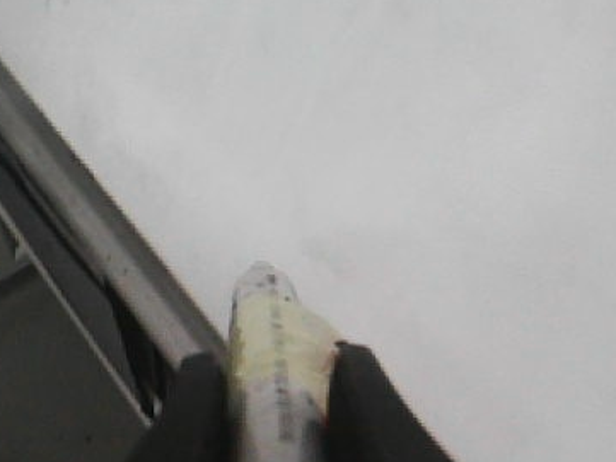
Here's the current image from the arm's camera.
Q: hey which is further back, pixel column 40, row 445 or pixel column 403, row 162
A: Pixel column 40, row 445
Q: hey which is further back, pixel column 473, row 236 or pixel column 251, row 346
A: Pixel column 473, row 236
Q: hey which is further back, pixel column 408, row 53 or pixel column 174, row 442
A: Pixel column 408, row 53
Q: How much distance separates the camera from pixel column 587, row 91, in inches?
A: 7.2 inches
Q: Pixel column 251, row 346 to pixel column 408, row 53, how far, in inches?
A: 4.5 inches
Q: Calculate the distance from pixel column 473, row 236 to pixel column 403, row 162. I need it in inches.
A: 1.0 inches
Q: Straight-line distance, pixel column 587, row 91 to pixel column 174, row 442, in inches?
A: 5.2 inches
